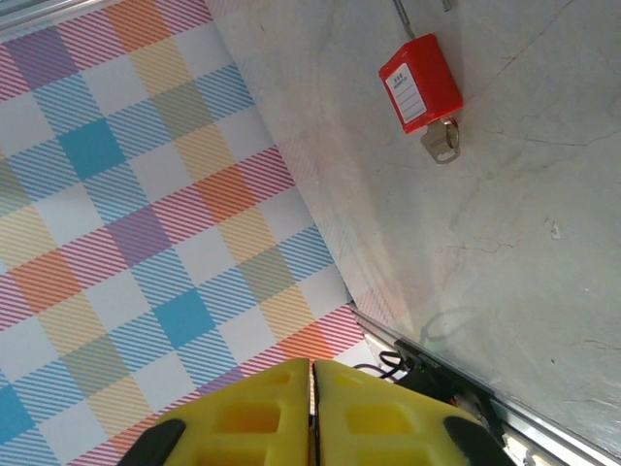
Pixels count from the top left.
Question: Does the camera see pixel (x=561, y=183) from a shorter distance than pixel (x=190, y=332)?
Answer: yep

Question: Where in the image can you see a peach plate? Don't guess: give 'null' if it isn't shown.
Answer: null

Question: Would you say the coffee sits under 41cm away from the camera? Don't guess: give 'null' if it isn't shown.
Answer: null

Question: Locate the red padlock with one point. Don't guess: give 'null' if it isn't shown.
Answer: (x=419, y=83)

